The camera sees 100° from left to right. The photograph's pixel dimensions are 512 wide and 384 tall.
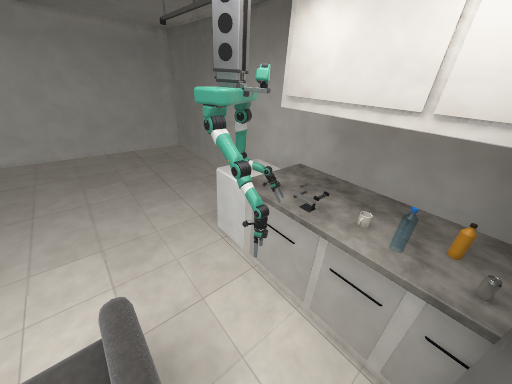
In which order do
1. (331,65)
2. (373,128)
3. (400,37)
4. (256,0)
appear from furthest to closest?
(256,0) → (373,128) → (331,65) → (400,37)

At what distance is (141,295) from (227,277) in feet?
2.60

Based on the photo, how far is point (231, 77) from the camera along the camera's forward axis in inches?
45.79

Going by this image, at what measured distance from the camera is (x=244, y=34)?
43.62 inches

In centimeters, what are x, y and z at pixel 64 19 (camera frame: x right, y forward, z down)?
(-348.3, 388.0, -313.8)

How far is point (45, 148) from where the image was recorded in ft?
14.38

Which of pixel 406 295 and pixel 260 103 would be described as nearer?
pixel 406 295

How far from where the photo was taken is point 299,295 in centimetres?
190.2

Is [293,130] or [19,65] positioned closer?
[293,130]

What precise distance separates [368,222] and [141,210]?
296.9 cm

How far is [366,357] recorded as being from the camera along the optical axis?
4.950ft

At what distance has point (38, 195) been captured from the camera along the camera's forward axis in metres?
3.33

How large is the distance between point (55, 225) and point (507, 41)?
416.3 cm

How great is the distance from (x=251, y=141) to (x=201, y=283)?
2396 mm

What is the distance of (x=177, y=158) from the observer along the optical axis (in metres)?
5.17

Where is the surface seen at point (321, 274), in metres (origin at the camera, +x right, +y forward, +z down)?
(0.501, 1.631, 0.631)

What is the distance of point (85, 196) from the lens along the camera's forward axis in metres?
3.38

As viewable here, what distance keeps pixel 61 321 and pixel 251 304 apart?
152.9 centimetres

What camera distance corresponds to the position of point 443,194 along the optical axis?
185.9 cm

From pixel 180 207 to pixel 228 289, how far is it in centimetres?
166.4

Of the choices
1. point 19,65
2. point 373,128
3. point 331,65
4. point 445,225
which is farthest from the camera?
point 19,65

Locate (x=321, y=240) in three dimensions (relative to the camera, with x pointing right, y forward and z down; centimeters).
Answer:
(47.6, 154.9, 35.2)

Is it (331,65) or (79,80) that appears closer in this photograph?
(331,65)
